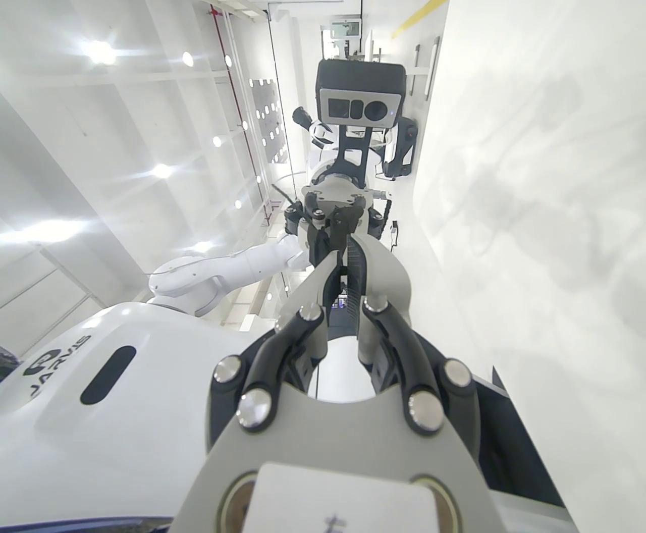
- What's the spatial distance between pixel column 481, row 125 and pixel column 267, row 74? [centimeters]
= 764.9
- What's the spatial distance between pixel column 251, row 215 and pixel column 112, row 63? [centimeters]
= 397.4
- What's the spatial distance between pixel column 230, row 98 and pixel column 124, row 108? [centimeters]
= 284.8
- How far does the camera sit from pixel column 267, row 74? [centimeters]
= 604.0
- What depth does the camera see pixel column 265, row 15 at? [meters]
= 5.395
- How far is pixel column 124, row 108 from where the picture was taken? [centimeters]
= 371.2
